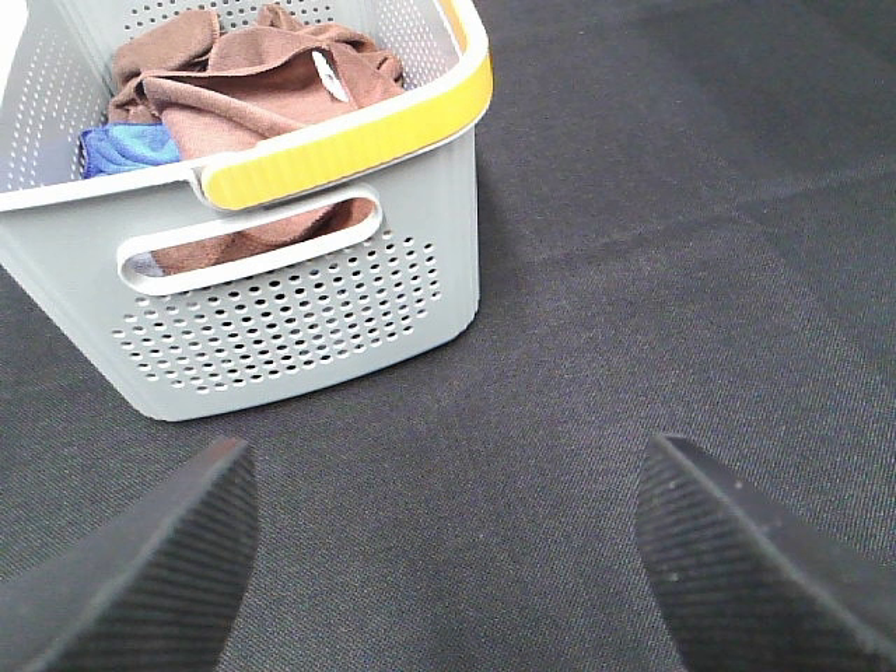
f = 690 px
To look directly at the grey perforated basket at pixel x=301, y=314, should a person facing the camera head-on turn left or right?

right

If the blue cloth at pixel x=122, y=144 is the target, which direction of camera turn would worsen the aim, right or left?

right

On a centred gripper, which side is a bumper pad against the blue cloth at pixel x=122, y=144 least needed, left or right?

right

